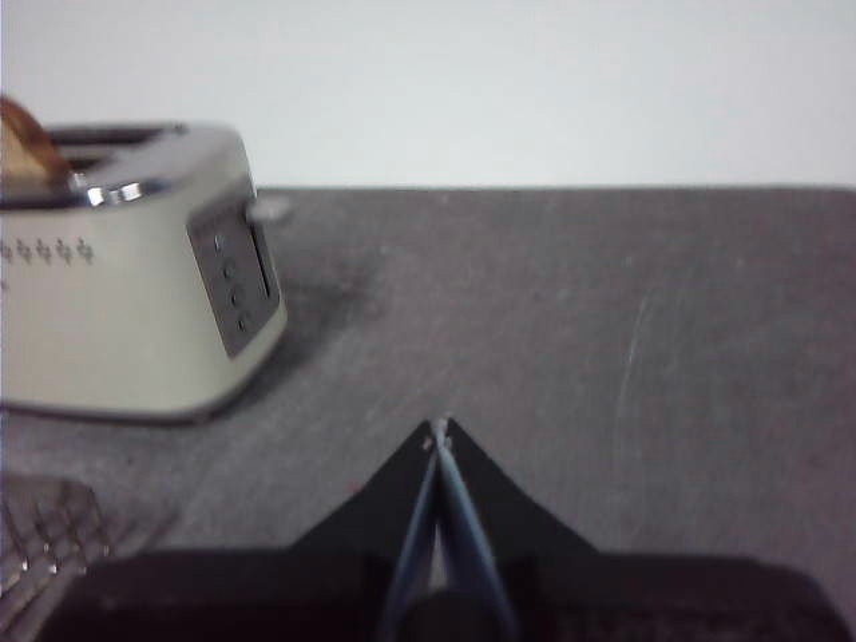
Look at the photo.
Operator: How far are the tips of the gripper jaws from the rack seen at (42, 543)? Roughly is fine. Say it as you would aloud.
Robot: thirty-four centimetres
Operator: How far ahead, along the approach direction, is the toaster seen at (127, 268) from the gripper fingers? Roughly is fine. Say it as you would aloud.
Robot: twenty-three centimetres
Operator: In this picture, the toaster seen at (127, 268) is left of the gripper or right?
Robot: left
